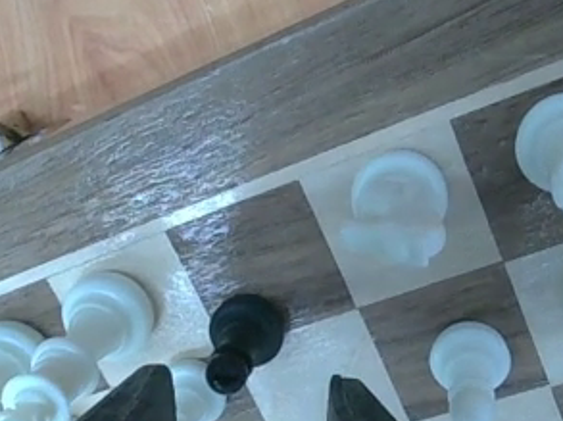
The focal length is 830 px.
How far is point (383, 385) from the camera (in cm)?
17.7
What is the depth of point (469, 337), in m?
0.163
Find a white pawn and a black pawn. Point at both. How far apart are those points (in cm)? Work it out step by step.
White pawn: pixel (471, 360), depth ≈ 16.2 cm
Black pawn: pixel (244, 325), depth ≈ 16.8 cm
Gap across the image ≈ 4.5 cm
Depth gap = 16.8 − 16.2 = 0.6 cm
Total distance = √(gap across the image² + depth gap²) = √(4.5² + 0.6²) = 4.5 cm
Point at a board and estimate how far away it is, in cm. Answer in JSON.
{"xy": [183, 195], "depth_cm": 16.6}
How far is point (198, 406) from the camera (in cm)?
17.8
